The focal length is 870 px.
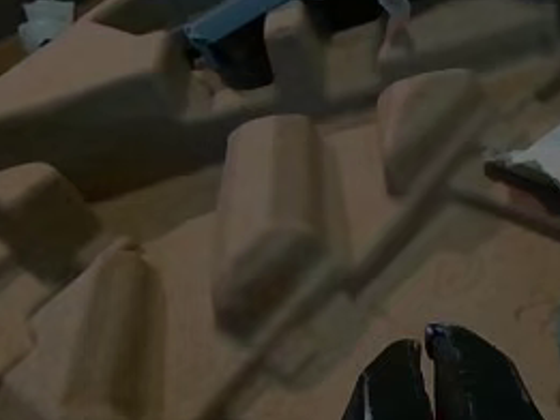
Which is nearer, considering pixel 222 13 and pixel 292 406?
pixel 292 406

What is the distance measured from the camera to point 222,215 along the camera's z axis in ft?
0.832

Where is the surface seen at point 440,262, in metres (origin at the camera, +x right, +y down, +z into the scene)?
(0.047, 0.015, 0.246)

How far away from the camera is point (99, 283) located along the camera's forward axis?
0.247 metres

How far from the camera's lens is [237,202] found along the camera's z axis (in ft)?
0.825

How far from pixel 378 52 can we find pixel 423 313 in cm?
10.7

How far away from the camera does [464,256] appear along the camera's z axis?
9.67 inches

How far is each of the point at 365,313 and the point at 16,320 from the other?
4.46 inches

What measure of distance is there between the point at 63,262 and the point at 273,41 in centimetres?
10.0

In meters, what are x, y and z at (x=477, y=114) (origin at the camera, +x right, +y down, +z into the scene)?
(0.061, -0.030, 0.264)

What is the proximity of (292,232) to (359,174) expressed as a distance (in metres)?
0.039

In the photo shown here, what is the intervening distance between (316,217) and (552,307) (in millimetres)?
71

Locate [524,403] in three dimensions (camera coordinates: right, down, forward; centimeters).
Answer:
(2.4, 1.9, 8.3)

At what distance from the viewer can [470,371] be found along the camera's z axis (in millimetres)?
86

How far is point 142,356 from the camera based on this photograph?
0.237 meters

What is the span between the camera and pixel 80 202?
11.29 inches

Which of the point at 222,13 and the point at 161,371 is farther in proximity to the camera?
the point at 222,13

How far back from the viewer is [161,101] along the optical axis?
299 millimetres

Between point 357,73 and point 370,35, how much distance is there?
0.017 metres

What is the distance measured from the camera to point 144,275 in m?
0.258

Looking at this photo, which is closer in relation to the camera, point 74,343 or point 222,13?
point 74,343
